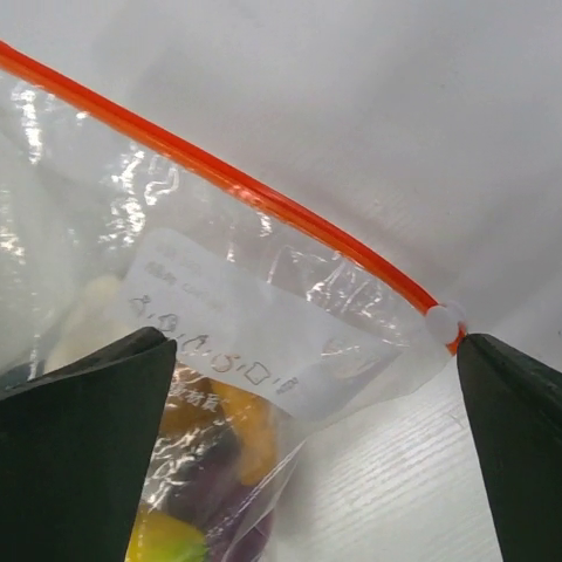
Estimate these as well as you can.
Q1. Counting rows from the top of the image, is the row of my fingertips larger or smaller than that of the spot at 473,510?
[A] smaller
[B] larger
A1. A

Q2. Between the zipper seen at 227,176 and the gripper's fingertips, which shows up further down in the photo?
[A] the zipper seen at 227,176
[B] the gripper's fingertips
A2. B

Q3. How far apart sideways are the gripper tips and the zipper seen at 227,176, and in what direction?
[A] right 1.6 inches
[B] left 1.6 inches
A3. B

